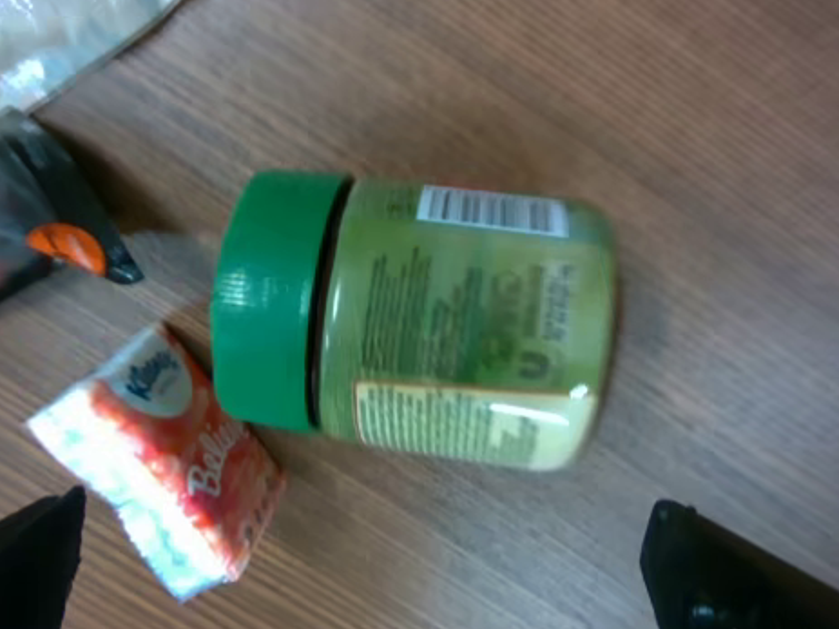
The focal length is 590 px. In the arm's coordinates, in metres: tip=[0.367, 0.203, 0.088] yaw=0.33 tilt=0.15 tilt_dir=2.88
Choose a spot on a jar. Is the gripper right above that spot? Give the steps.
Jar: pixel (412, 312)
Going straight down, the gripper lands at: (378, 432)
Offset right in the image ≈ 0.006 m
Offset up in the image ≈ 0.027 m
Image right, in the arm's axes = (cos(yaw), sin(yaw)) = (cos(0.33), sin(0.33)) = (0.946, 0.324)
Image up, in the arm's axes = (-sin(yaw), cos(yaw)) = (-0.324, 0.946)
Move = offset right × image right + offset up × image up = 0.006 × (0.946, 0.324) + 0.027 × (-0.324, 0.946) = (-0.003, 0.027) m
New position = tip + move = (0.367, 0.203) + (-0.003, 0.027) = (0.364, 0.230) m
Distance to move = √((-0.003)² + 0.027²) = 0.027 m
Lined up (within 0.02 m)? 0.027 ≥ 0.02, so no
